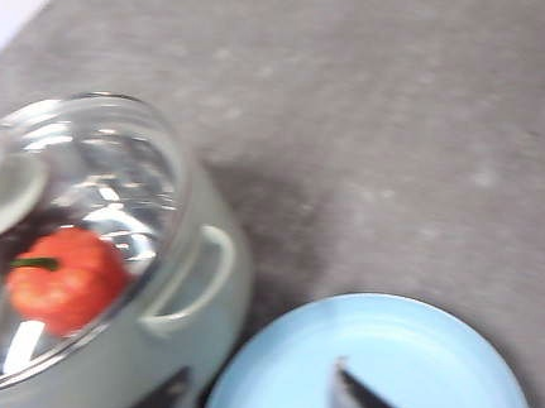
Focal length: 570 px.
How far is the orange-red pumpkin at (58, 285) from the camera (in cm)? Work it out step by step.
True size: about 7.8 cm
Edge pixels: (21, 316), (110, 244)
Size in the image = sqrt((110 - 21)^2 + (316 - 244)^2) = 114 px
Distance from the camera = focal length * true size / size in the image = 570 * 7.8 / 114 = 39.0 cm
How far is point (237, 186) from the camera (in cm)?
53.2
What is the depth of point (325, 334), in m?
0.407
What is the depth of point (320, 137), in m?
0.534
